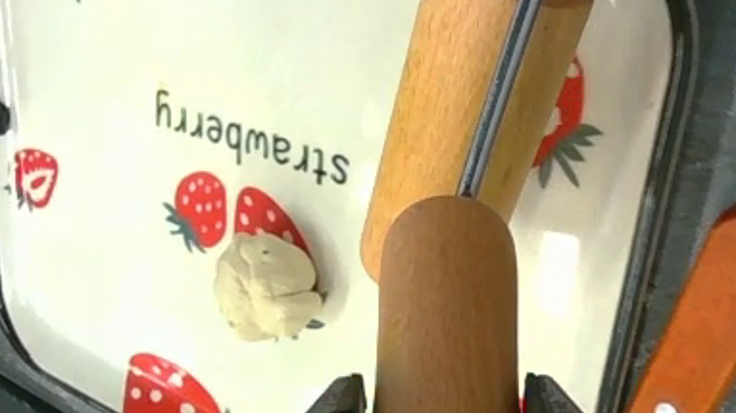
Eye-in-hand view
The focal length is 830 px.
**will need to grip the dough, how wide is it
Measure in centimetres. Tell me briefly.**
Best guess: 4.3 cm.

